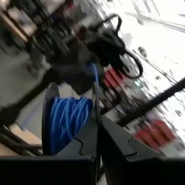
| sensor-to-spool at pixel column 69, row 119 distance | 0.11 m. |
| depth at the spot at pixel column 63, row 133 | 0.11 m. |
| range to the spot at pixel column 79, row 51 | 0.26 m. |
| line length the spot at pixel column 63, row 133 to the spot at pixel column 20, row 73 | 3.11 m. |
| the spot at pixel column 9, row 20 range from camera | 1.79 m. |
| range to the spot at pixel column 9, row 77 | 2.57 m. |
